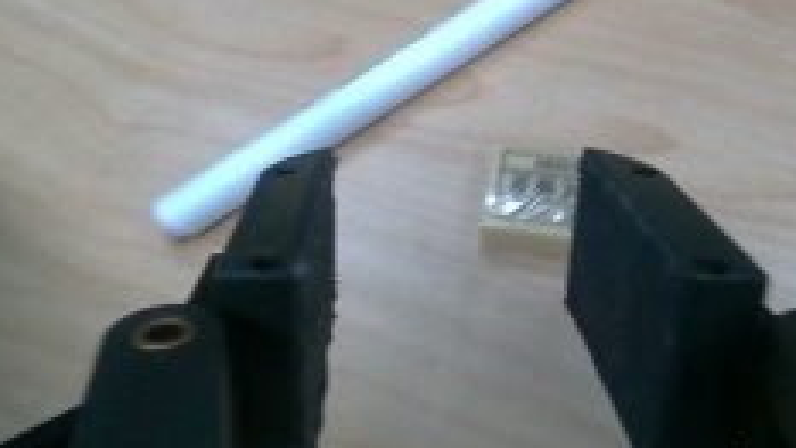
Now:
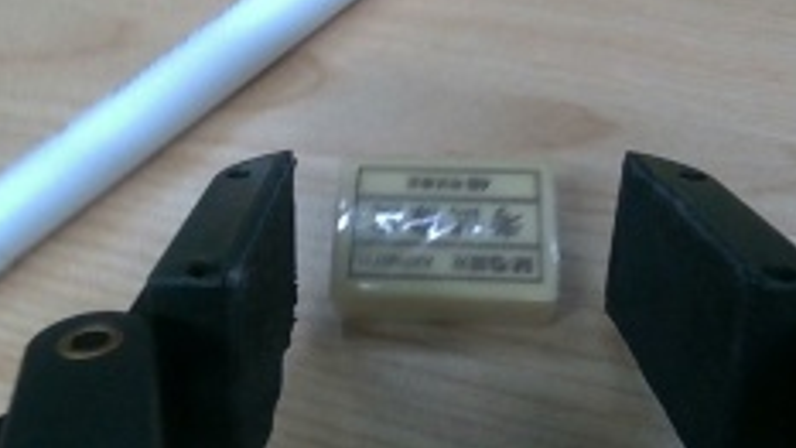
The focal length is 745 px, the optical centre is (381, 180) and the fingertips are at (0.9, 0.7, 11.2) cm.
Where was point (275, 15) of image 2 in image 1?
[443, 48]
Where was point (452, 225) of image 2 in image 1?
[560, 192]
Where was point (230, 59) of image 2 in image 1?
[410, 75]
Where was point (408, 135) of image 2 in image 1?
[533, 134]
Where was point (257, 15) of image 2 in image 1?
[431, 47]
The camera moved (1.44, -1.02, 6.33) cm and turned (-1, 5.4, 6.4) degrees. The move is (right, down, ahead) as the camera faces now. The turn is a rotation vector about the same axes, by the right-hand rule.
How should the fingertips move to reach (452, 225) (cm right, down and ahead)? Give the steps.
In image 1: (560, 192)
Lens distortion: small
Corrected for the turn = (560, 192) rotated by (1, -5.4, -6.4) degrees = (487, 163)
Shift in y = 163 − 225 = -62 px
Pixels from centre = 163 − 180 = -17 px
Depth = (focal length × move down − pixels from centre × move ahead) / shift = (745 × (-1.02) − (-17) × 6.33) / (-62) = (-759.9 − (-107.61)) / (-62) = -652.29 / (-62) = 10.5 cm
Right of the camera = (x − centre x) × depth / focal length = (452 − 381) × 10.5 / 745 = 1.0 cm
Down from the camera = (y − centre y) × depth / focal length = (225 − 180) × 10.5 / 745 = 0.6 cm
From the fingertips = (right, down, depth) − fingertips = (1.0, 0.6, 10.5) − (0.9, 0.7, 11.2) = (0.1, -0.1, -0.7) cm
Is that point where the fingertips would close? yes
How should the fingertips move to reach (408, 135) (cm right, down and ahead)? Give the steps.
In image 1: (533, 134)
Lens distortion: small
Corrected for the turn = (533, 134) rotated by (1, -5.4, -6.4) degrees = (455, 109)
Shift in x = 455 − 408 = 47 px
Pixels from centre = 455 − 381 = 74 px
Depth = (focal length × move right − pixels from centre × move ahead) / shift = (745 × 1.44 − 74 × 6.33) / 47 = (1072.8 − 468.42) / 47 = 604.38 / 47 = 12.9 cm
Right of the camera = (x − centre x) × depth / focal length = (408 − 381) × 12.9 / 745 = 0.5 cm
Down from the camera = (y − centre y) × depth / focal length = (135 − 180) × 12.9 / 745 = -0.8 cm
From the fingertips = (right, down, depth) − fingertips = (0.5, -0.8, 12.9) − (0.9, 0.7, 11.2) = (-0.4, -1.5, 1.7) cm
Is that point where the fingertips would close? no
